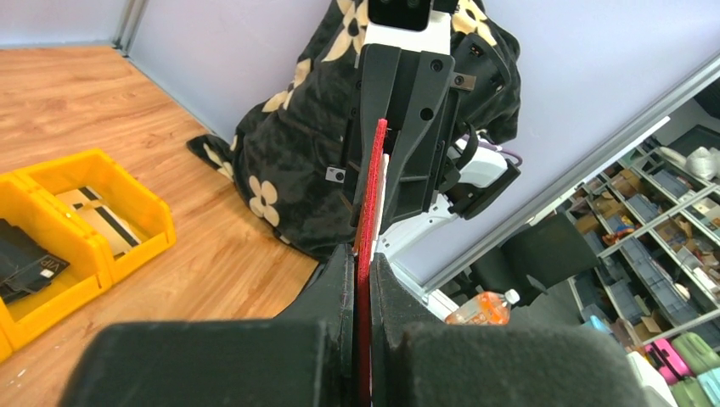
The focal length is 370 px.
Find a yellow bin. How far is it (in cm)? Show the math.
Location: (88, 169)
Edges: (63, 158), (152, 257)
Apparent size = √((152 - 63)² + (257 - 158)²) = 133 px
Physical size ≈ 18.4 cm
Depth = focal length · physical size / apparent size = 370 · 18.4 / 133 = 51.2 cm
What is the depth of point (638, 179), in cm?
528.4
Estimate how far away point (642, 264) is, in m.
4.28
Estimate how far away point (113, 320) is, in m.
0.49
